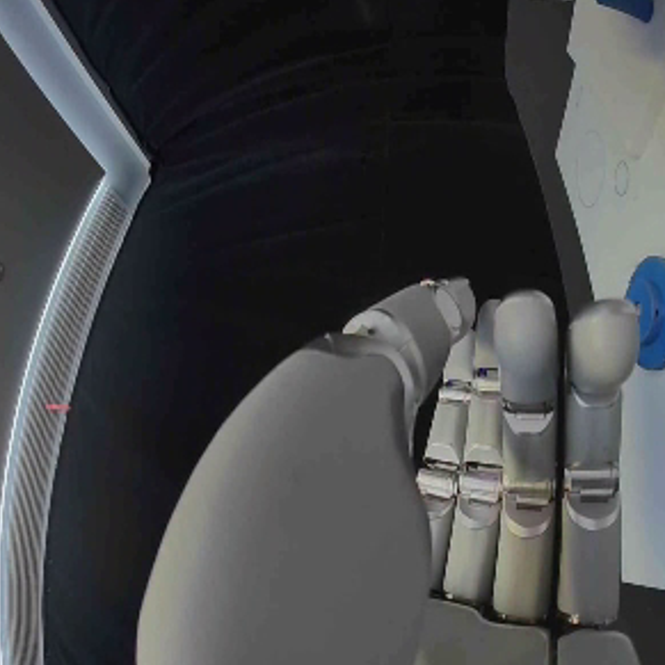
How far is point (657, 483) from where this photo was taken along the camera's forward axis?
11.7 cm

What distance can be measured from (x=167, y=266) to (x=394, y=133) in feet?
2.74

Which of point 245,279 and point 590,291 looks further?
point 245,279

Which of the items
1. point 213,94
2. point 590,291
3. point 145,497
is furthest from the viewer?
point 213,94

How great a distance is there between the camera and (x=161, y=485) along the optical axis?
79.1 cm

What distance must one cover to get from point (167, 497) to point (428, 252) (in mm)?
870

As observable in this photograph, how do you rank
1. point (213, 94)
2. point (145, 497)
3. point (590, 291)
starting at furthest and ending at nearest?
point (213, 94)
point (145, 497)
point (590, 291)

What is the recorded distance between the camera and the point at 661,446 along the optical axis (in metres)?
0.12

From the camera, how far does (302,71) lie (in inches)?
43.75

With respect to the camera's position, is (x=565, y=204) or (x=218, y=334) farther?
(x=218, y=334)

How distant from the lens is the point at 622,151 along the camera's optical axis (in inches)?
6.18

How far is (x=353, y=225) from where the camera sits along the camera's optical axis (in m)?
0.82

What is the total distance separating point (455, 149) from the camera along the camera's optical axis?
80.8 cm

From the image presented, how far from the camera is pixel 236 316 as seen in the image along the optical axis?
0.86m

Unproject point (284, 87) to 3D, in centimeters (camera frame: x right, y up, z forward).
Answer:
(-21.0, 78.1, 113.2)

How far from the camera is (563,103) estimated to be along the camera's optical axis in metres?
0.25

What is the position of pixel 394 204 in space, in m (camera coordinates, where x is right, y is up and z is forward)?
(0.155, 0.277, 0.805)

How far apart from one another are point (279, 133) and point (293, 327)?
2.114 feet

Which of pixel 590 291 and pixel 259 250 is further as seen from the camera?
pixel 259 250

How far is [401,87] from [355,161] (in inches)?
12.13

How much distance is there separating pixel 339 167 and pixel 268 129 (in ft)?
1.27

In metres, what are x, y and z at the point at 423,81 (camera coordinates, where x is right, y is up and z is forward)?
(0.277, 0.705, 0.934)

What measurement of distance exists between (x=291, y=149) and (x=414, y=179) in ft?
1.46
